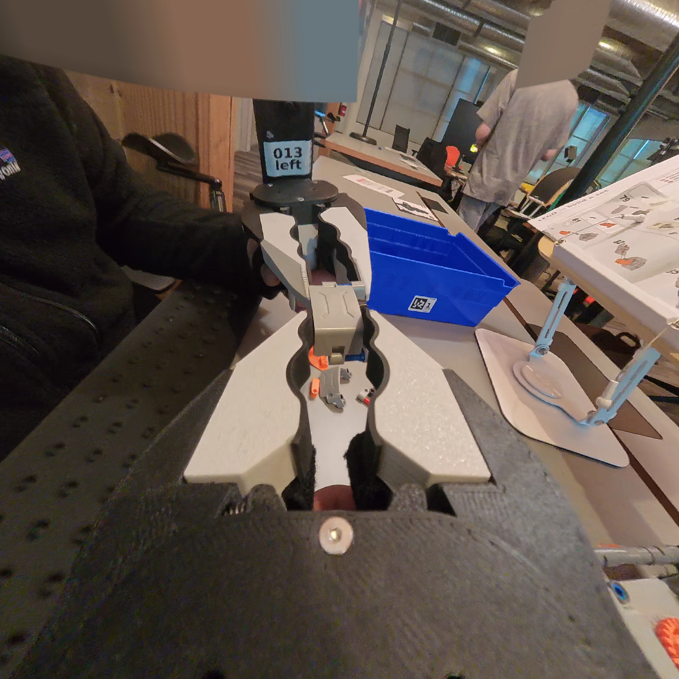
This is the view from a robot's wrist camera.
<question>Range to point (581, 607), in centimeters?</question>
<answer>4.5 cm</answer>
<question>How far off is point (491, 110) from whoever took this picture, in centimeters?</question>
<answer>164.9 cm</answer>
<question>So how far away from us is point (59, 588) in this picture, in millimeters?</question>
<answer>142 mm</answer>
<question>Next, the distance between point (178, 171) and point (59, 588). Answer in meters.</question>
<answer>0.633 m</answer>
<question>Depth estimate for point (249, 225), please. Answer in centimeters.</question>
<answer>20.4 cm</answer>
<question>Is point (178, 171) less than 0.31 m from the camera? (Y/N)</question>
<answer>N</answer>
